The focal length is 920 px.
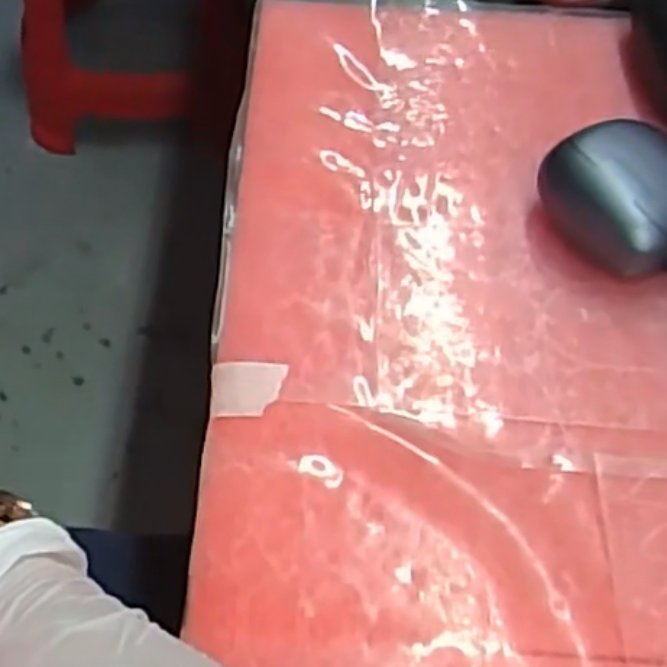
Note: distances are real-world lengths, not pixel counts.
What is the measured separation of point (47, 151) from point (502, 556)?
3.848 feet

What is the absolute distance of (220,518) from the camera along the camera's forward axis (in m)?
0.272

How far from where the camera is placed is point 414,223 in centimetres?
33.4

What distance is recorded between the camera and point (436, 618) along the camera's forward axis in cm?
26.2

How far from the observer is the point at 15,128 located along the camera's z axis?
1311 millimetres

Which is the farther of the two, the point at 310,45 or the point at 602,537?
the point at 310,45

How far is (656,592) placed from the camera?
26.9 cm

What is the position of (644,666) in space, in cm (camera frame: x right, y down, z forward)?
(8.2, 8.8, 25.9)

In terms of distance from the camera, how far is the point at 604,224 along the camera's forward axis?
31.6 centimetres

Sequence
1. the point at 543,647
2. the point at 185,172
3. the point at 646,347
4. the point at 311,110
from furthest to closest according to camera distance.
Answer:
the point at 185,172 > the point at 311,110 > the point at 646,347 > the point at 543,647

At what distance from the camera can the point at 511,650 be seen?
0.258 metres

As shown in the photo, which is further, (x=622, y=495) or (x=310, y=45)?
(x=310, y=45)

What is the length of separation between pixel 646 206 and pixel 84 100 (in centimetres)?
106.3

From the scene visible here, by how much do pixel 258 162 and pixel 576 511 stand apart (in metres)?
0.169

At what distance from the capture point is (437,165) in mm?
347

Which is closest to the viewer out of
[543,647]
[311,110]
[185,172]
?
[543,647]

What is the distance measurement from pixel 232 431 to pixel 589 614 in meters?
0.114

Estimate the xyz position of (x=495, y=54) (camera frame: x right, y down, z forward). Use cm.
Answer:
(6.7, -11.6, 38.2)

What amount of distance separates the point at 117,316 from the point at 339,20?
815 millimetres

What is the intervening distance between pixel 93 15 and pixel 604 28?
1226mm

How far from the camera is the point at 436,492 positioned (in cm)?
28.0

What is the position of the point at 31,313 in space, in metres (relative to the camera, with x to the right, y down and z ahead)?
(-0.382, -0.025, 1.148)

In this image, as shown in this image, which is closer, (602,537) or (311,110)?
(602,537)
